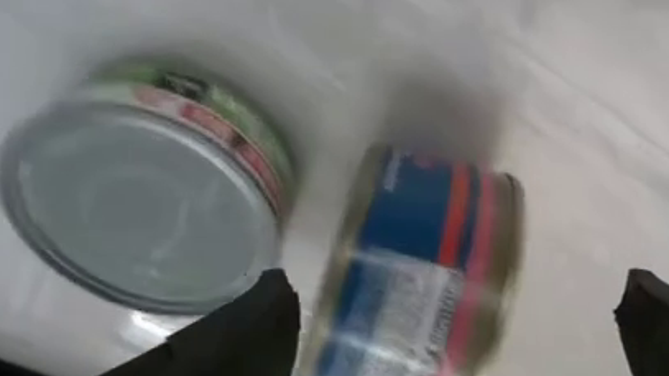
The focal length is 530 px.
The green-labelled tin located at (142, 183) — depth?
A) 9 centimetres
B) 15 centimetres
B
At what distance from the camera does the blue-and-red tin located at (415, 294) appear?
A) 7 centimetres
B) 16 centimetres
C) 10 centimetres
C
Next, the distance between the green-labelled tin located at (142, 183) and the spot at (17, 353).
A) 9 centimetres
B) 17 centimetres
B
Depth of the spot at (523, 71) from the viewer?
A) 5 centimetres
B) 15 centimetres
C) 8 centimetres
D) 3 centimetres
B
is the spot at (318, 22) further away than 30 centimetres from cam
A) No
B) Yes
A
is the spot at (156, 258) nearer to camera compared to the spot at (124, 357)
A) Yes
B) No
A
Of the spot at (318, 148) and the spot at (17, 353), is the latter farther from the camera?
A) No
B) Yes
B
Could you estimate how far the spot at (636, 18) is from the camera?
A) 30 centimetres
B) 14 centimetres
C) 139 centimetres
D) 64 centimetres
B
